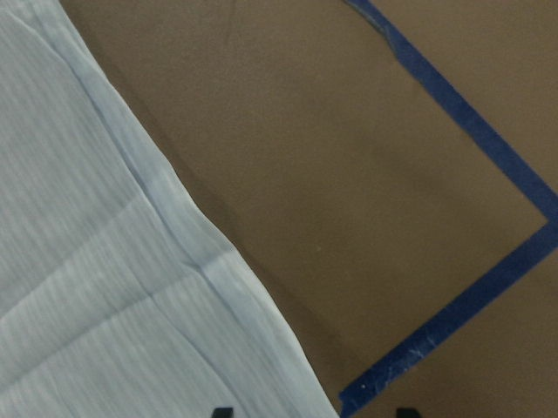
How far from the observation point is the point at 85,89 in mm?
200

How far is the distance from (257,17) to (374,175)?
0.316ft

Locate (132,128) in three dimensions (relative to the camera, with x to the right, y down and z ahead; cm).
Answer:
(-7.1, -3.8, 19.3)

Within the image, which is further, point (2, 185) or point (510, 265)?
point (2, 185)

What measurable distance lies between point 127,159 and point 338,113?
10.2 cm

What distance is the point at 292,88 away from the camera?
18.9 centimetres

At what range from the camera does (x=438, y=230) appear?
17.3cm

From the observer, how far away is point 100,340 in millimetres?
181

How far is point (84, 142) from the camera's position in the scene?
0.196 m

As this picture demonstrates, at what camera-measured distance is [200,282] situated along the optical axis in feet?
0.591

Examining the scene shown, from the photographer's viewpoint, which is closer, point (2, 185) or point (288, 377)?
point (288, 377)

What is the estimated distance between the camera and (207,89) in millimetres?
194

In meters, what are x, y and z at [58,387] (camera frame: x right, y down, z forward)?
(-0.099, 0.081, 0.180)

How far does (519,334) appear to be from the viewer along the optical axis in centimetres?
16.3

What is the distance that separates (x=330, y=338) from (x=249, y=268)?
1.81 inches

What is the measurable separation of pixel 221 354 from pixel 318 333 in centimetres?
4.3

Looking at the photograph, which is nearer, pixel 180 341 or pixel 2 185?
pixel 180 341

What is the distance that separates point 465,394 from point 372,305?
50mm

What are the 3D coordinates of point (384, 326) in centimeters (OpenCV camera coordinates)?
(4.4, 5.0, 17.0)

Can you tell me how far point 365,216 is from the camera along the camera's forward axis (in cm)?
17.7

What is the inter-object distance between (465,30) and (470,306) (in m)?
0.124
